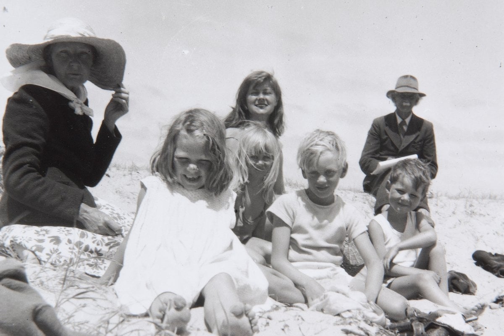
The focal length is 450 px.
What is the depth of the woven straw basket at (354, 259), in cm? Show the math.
Edge pixels: (343, 242), (359, 272)
True size ≈ 28.1 cm
Size in the image = √((359 - 343)² + (272 - 242)²) = 34 px
Depth = focal length · true size / size in the image = 450 · 28.1 / 34 = 371.9 cm
